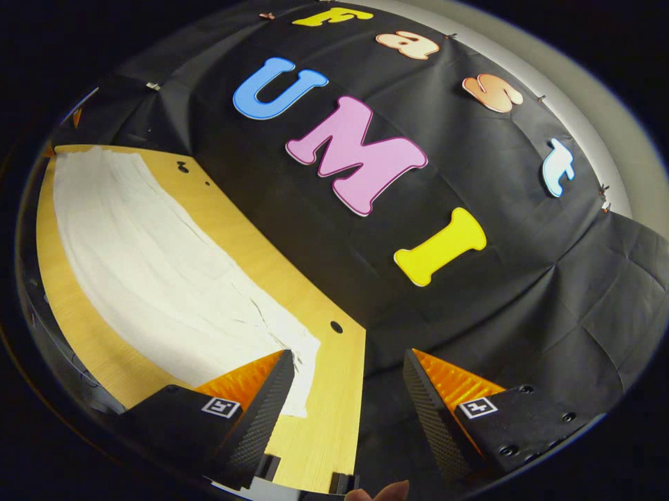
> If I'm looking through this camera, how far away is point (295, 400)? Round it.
33 cm
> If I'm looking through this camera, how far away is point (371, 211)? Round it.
68 cm
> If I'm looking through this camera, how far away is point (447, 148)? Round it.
54 cm
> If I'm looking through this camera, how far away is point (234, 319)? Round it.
41 cm
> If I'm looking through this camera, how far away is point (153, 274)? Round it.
31 cm
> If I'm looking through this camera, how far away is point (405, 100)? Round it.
51 cm
